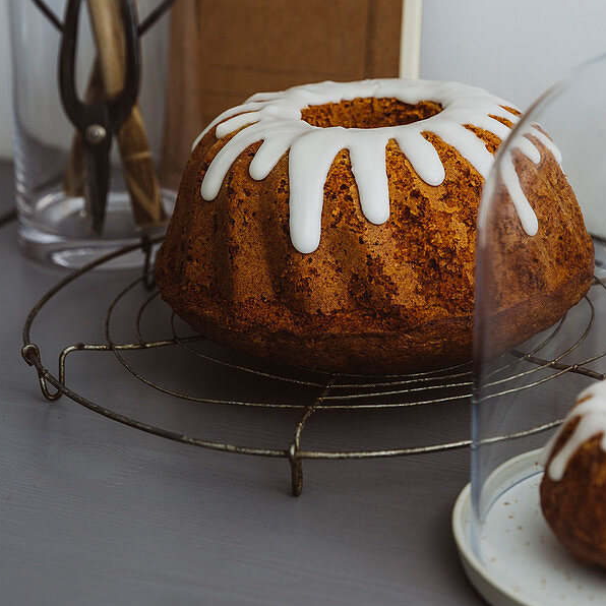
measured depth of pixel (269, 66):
101 cm.
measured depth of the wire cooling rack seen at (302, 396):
80 cm.
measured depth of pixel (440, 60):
100 cm.
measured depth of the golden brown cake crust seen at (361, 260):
76 cm.
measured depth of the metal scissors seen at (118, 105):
94 cm.
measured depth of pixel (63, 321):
88 cm.
